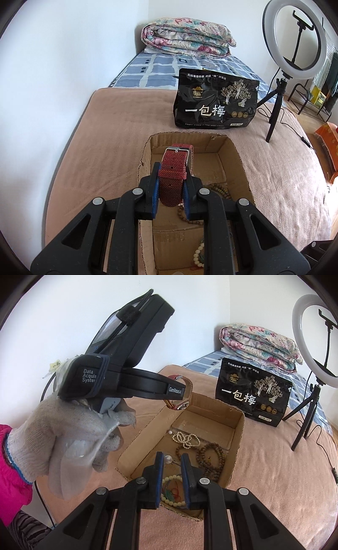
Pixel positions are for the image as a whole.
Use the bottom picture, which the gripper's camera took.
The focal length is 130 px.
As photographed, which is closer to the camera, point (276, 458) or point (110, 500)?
point (110, 500)

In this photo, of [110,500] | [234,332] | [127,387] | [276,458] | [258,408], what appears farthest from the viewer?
[234,332]

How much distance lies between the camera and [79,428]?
76mm

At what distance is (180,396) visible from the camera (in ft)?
0.427

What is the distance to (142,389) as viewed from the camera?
0.090m

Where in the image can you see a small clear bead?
[168,458]

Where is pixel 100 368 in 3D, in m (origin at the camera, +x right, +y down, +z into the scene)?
(-0.041, -0.032, 0.065)

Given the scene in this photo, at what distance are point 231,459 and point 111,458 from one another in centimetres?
25.9

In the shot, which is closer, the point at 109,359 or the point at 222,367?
the point at 109,359

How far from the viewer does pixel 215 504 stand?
5.3 centimetres

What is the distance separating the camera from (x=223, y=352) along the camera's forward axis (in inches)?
37.02

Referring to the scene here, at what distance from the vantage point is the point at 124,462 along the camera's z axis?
0.217 m

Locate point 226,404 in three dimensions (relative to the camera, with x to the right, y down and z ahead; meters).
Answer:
(0.139, -0.043, 0.298)

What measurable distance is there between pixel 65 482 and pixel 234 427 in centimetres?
35.9

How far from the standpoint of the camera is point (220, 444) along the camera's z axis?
285mm

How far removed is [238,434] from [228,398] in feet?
0.489

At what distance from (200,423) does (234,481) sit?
0.172 m

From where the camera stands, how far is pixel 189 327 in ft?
1.941
